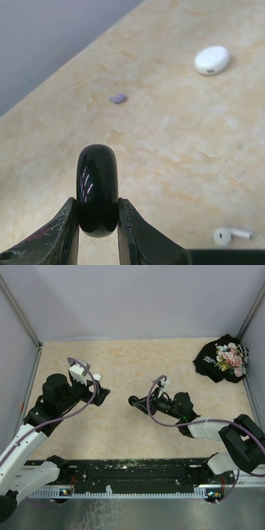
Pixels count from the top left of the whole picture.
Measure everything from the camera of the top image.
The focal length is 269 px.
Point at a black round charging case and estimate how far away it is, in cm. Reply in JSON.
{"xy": [96, 179], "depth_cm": 12.9}
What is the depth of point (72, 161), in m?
0.424
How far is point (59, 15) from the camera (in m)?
0.636
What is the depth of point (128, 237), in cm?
9.2
